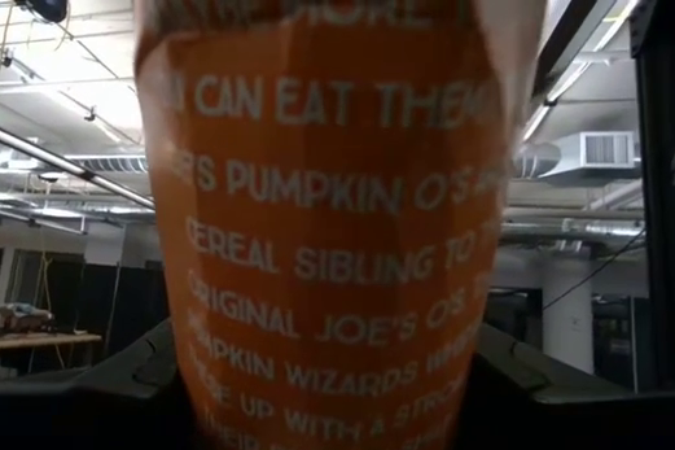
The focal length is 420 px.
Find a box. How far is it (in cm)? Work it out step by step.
Location: (332, 326)
Opposite edges: (158, 233), (499, 233)
Apparent size = 499 - 158 = 341 px
Real size ~ 4.8 cm
Depth = focal length * real size / apparent size = 420 * 4.8 / 341 = 5.9 cm
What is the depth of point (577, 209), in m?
3.980
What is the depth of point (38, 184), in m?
4.617
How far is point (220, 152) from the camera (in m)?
0.050
